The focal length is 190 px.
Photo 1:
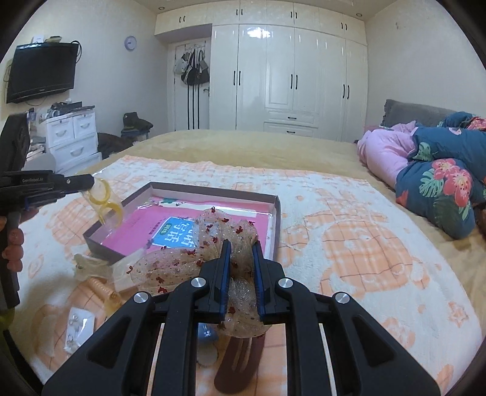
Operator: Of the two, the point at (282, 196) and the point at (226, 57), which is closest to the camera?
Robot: the point at (282, 196)
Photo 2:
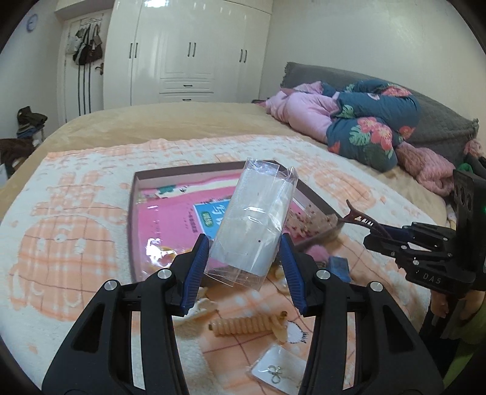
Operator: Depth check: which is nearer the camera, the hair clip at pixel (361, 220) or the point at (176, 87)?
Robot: the hair clip at pixel (361, 220)
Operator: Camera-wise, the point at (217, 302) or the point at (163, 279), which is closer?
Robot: the point at (163, 279)
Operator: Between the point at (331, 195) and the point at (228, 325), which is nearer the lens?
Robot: the point at (228, 325)
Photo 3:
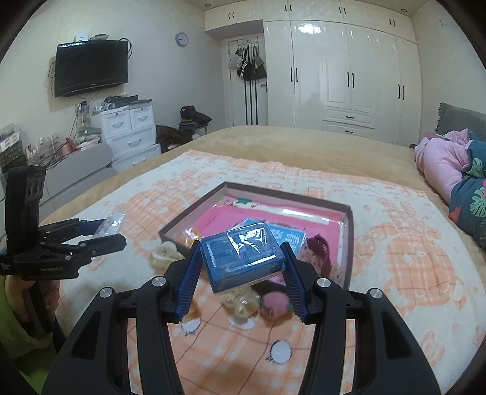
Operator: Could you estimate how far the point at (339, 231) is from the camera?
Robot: around 0.33 m
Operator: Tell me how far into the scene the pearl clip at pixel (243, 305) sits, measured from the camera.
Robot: around 0.20 m
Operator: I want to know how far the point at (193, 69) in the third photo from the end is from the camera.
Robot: around 2.55 m
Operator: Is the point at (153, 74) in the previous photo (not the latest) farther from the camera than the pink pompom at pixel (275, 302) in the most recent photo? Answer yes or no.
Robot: yes
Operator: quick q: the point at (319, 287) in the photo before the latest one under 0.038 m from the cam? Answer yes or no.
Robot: no
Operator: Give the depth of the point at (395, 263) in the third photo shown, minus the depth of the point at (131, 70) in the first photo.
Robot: -1.54 m
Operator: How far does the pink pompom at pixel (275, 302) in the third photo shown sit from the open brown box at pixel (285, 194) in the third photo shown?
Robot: around 0.26 m
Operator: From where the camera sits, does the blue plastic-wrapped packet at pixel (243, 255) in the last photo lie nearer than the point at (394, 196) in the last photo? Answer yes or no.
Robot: yes
